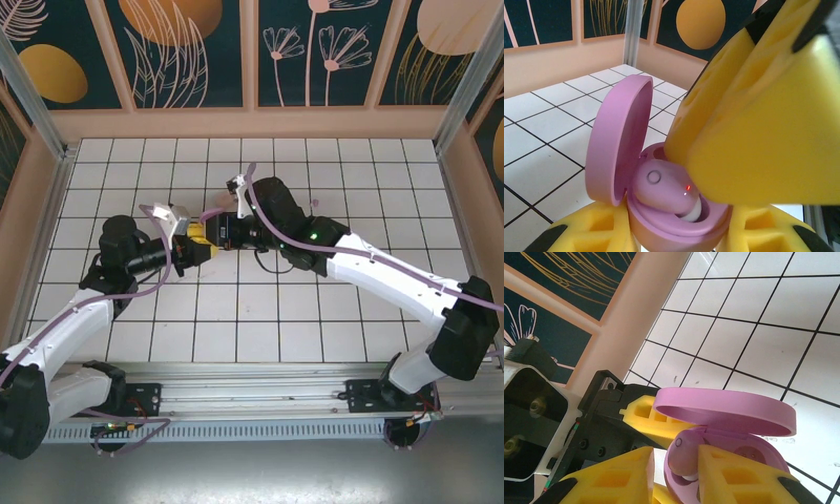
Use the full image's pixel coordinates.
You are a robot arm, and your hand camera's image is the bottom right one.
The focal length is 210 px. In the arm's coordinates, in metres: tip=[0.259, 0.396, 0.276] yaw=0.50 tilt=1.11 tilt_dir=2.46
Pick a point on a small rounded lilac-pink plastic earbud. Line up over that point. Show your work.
Small rounded lilac-pink plastic earbud: pixel (682, 451)
Going straight down, the gripper lands at: (686, 458)
Offset right in the image ≈ -0.003 m
Offset up in the image ≈ 0.004 m
Image right, in the arm's axes = (cos(yaw), sin(yaw)) = (cos(0.50), sin(0.50)) = (0.878, 0.479)
Image up, in the arm's axes = (-sin(yaw), cos(yaw)) = (-0.479, 0.878)
Move = offset right × image right + offset up × image up = -0.003 × (0.878, 0.479) + 0.004 × (-0.479, 0.878) = (-0.005, 0.002) m
Target = tip + move = (0.259, 0.396) + (-0.005, 0.002) = (0.254, 0.398) m
Distance to move = √((-0.005)² + 0.002²) = 0.005 m
Lined up before the move (within 0.02 m)? 0.005 < 0.02, so yes
